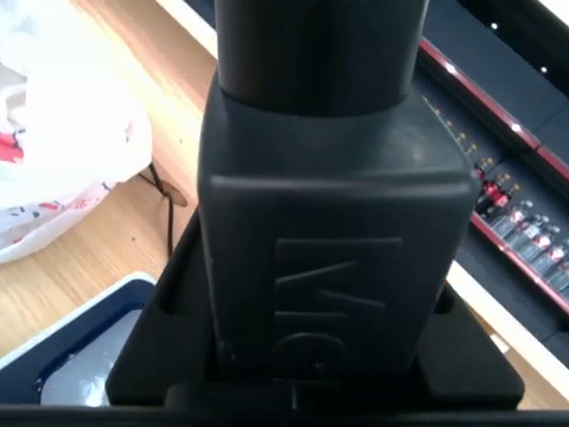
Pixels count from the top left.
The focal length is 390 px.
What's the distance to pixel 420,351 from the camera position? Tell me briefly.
Approximately 2.9 in.
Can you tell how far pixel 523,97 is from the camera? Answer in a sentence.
Pixel 523,97 sits about 89.7 in away.
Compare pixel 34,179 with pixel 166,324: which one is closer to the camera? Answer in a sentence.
Pixel 166,324 is closest.
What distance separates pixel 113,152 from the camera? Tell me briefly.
Approximately 11.5 in.
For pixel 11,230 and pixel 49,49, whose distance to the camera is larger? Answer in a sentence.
It's pixel 49,49.
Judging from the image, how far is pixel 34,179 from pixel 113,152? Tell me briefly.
Straight line: 3.2 in.
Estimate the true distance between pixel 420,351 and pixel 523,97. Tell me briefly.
Looks like 104.9 in.
